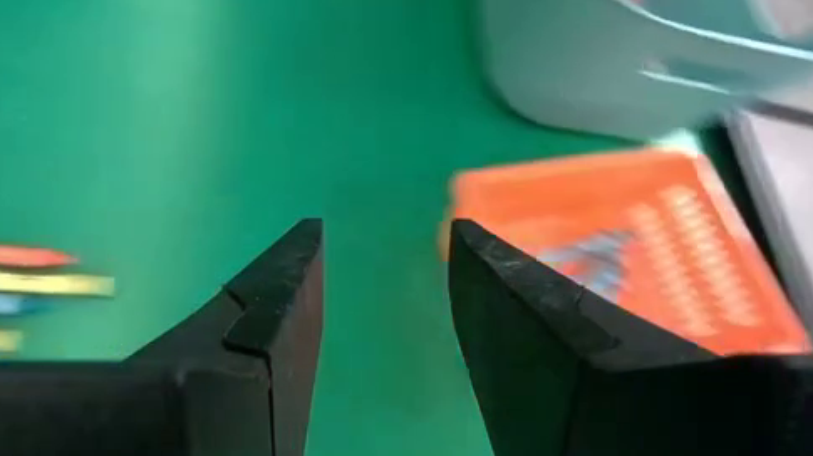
How far is the orange tray near (622,218) in front of your fingers, counting only the gripper's forward direction in millimetres? Just the number.
198

Give the horizontal offset in the image from the fingertips to the orange tray near (622,218). Report lengths in millimetres.
156 right

